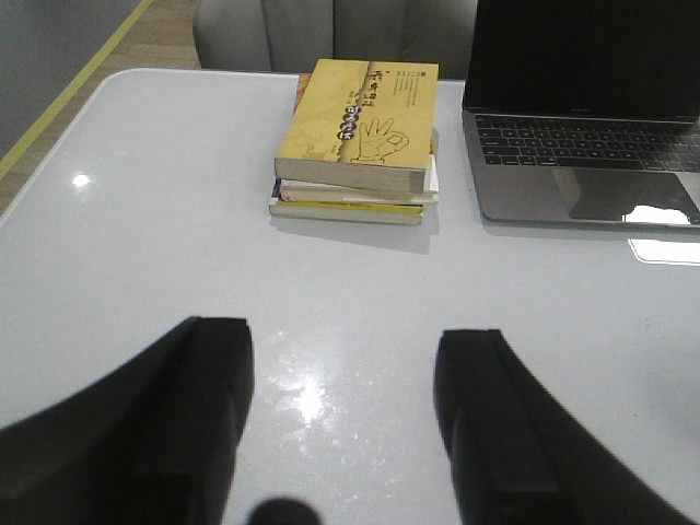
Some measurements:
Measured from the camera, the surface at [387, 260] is 19.7 inches away.
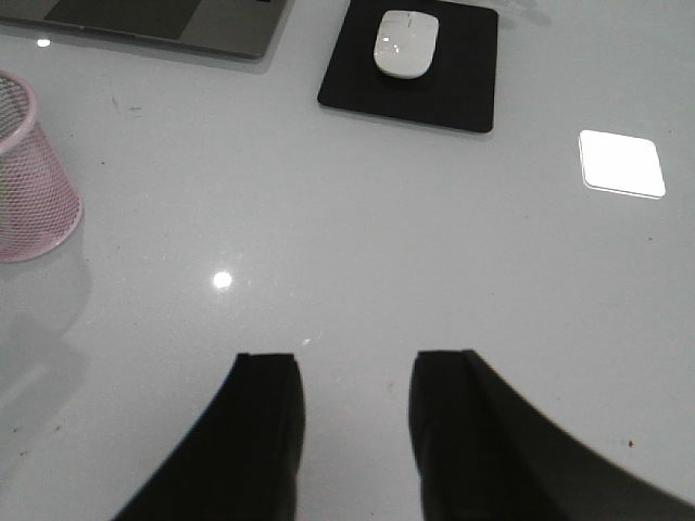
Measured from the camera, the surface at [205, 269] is 15.2 inches away.
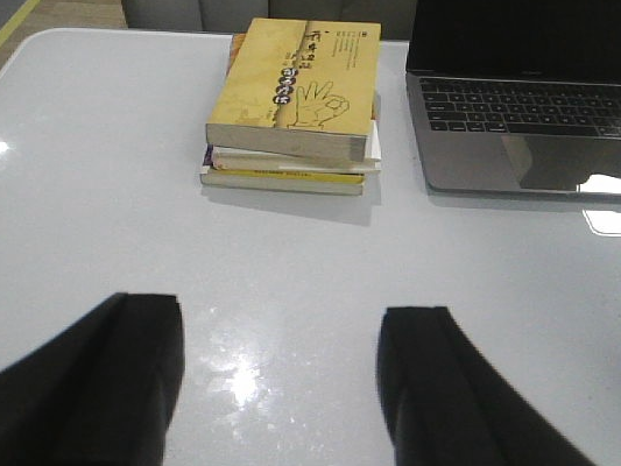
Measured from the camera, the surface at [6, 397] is 2.8 inches away.
